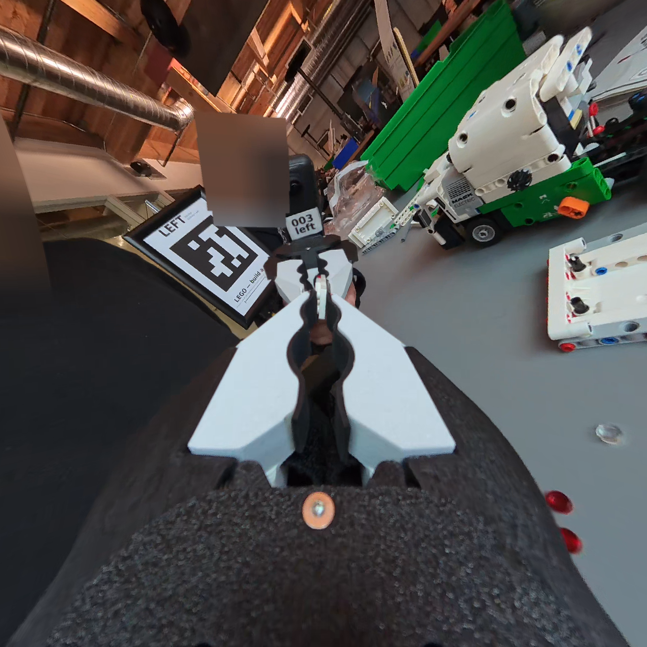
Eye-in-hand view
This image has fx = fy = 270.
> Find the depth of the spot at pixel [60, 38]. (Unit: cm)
Roughly 251.2cm from the viewpoint.
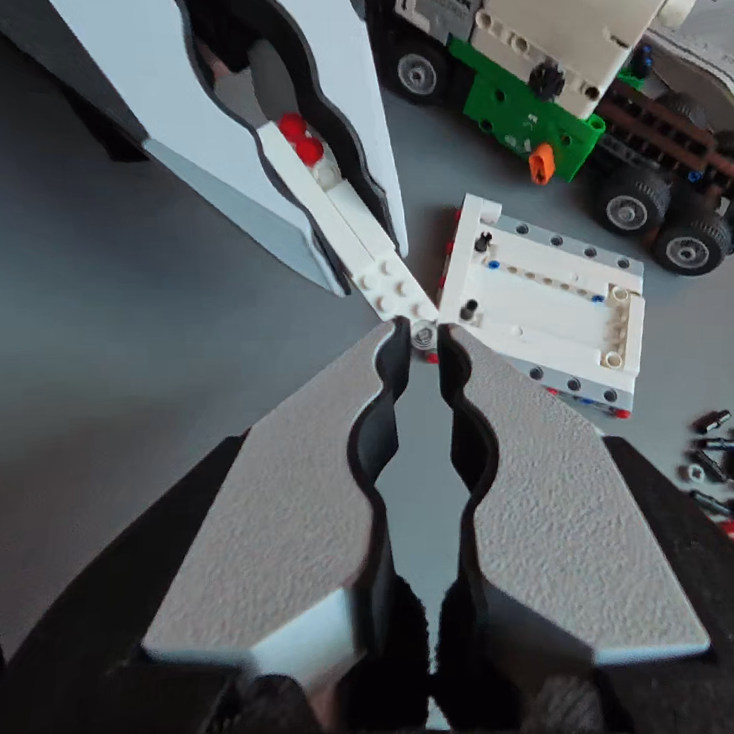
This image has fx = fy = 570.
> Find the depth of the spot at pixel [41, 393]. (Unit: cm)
Roughly 20.2cm from the viewpoint.
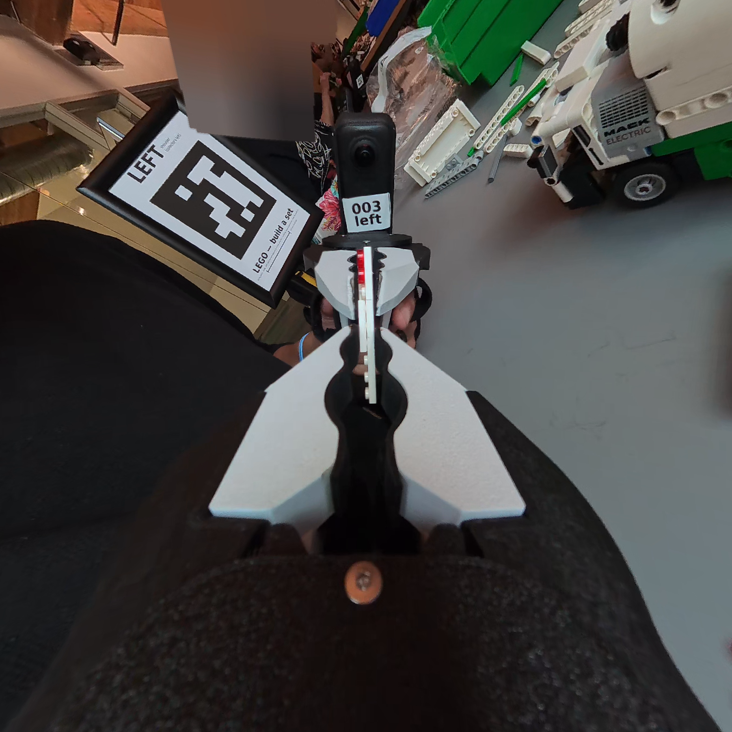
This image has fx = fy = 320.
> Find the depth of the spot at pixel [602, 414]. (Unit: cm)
Roughly 15.8cm from the viewpoint.
